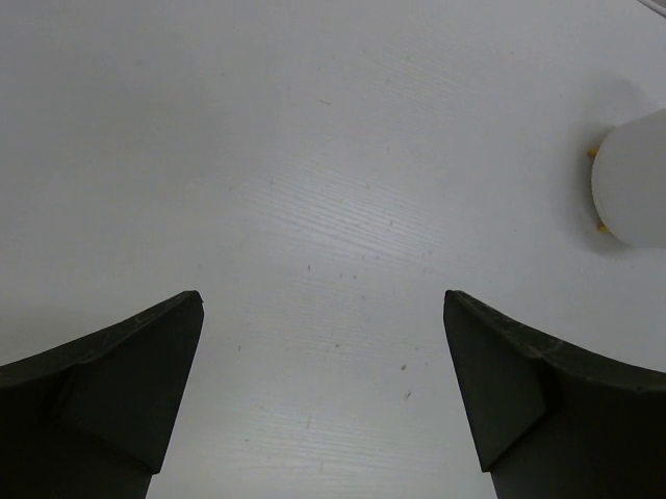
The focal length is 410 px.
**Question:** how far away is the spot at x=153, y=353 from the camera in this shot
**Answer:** 4.4 in

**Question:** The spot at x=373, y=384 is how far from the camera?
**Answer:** 14.7 in

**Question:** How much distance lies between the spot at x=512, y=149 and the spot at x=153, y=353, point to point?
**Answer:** 16.6 in

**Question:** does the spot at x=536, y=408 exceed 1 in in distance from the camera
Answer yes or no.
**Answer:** yes

